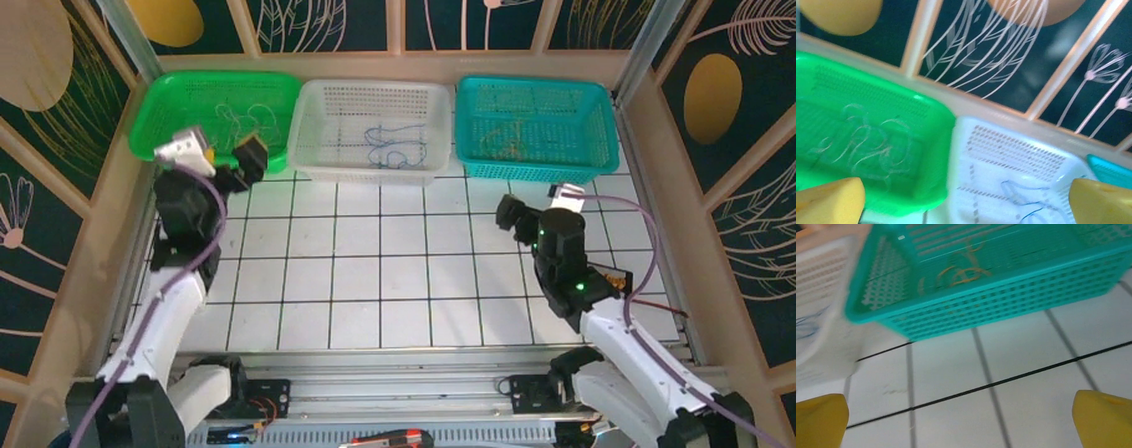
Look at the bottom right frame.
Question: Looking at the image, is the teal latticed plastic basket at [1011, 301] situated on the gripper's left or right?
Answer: Right

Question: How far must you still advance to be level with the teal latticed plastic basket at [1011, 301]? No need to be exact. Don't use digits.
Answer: Eighteen centimetres

